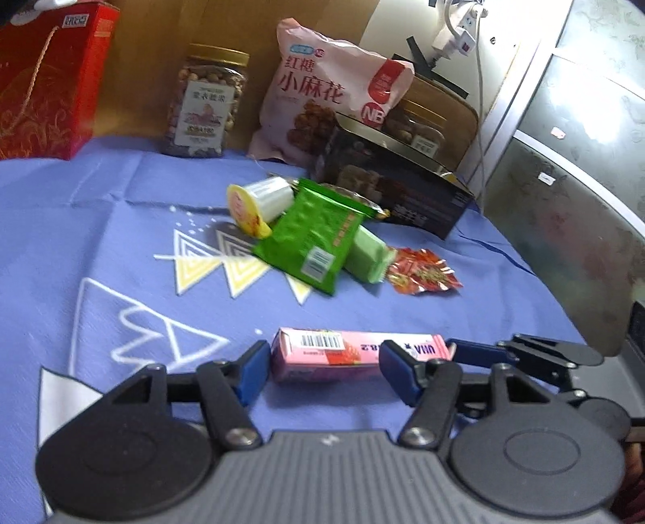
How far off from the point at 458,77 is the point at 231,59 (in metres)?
0.494

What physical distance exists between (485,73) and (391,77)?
33.2cm

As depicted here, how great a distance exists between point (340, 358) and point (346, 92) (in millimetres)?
399

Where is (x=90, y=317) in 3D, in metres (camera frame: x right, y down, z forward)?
(-0.129, 0.022, 0.123)

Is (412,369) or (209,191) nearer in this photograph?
(412,369)

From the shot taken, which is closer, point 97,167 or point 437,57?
point 97,167

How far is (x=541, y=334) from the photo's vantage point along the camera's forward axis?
313 mm

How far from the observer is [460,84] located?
1.726 ft

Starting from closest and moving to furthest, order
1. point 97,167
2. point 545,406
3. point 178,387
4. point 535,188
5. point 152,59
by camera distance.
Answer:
point 545,406 → point 178,387 → point 97,167 → point 152,59 → point 535,188

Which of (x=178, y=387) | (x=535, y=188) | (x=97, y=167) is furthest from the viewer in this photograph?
(x=535, y=188)

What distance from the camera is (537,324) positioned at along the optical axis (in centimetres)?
33.1

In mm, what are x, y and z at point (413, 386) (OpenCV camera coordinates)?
(30, 39, 100)

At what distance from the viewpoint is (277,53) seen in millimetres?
368

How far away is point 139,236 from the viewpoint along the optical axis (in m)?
0.186

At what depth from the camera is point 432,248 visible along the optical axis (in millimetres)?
347

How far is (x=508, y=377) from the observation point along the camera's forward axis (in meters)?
0.082

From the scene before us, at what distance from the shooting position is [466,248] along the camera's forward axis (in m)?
0.412

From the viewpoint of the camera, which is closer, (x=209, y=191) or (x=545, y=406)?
(x=545, y=406)

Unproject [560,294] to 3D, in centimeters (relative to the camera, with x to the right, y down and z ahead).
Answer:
(51.0, 3.7, 51.9)

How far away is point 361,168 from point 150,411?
0.322 metres

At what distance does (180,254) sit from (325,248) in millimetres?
107

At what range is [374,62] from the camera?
0.384 m

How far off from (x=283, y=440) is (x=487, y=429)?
47 mm
